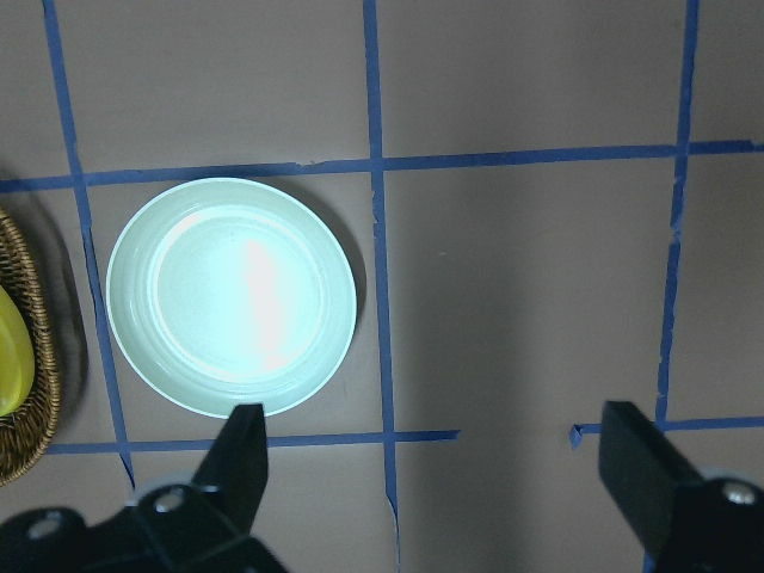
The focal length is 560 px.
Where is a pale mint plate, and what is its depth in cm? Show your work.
Pixel: (232, 289)
Endpoints: (108, 305), (353, 288)
Apparent size = √((353 − 108)² + (305 − 288)²) = 246 px
Real size ≈ 19.7 cm
Depth = focal length × real size ÷ apparent size = 560 × 19.7 ÷ 246 = 44.8 cm
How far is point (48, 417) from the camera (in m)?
0.45
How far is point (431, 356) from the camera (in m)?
0.48
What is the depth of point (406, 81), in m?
0.42
